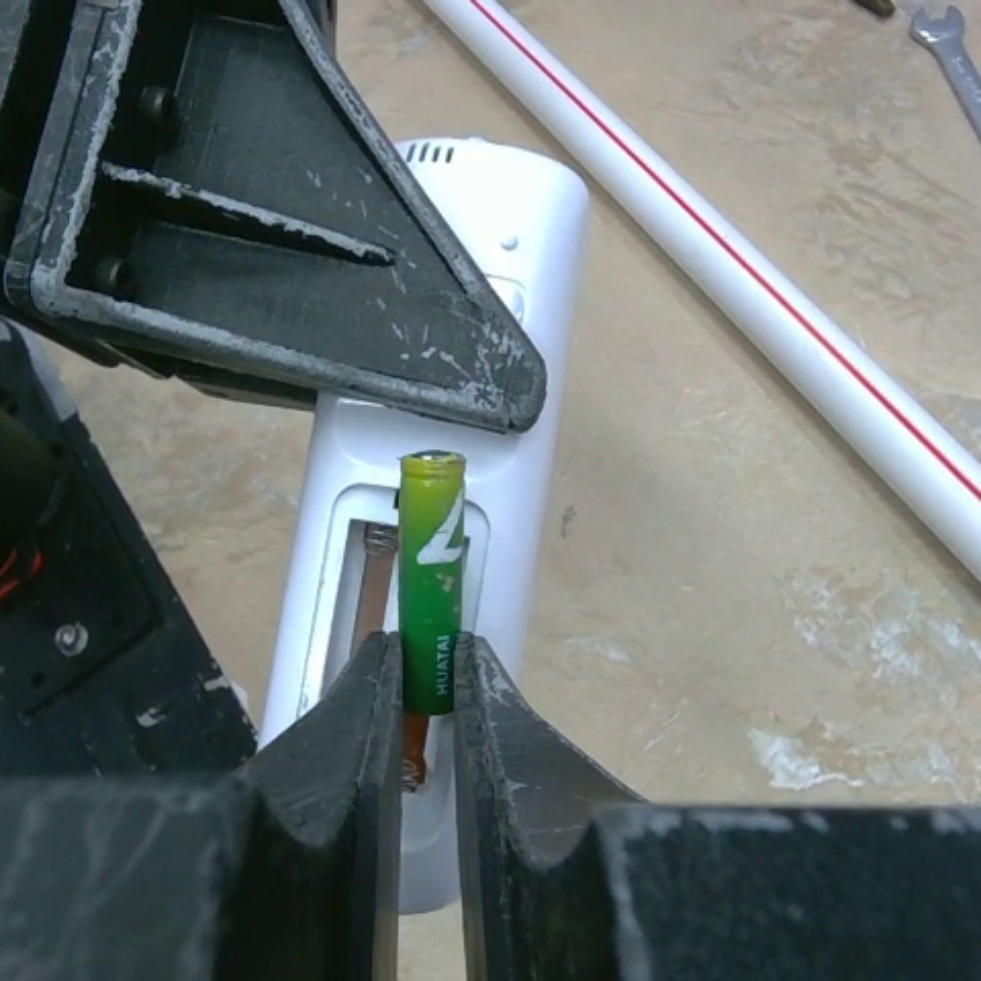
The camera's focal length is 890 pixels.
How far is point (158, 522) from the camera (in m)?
0.385
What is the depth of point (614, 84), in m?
0.424
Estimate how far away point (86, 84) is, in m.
0.138
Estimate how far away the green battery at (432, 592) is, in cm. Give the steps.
Actual size ~ 4.1 cm
Edges: (432, 452), (432, 714)
Size in the image = 714 - 452 = 262 px
Distance from the camera = focal length * actual size / size in the image = 890 * 4.1 / 262 = 13.9 cm
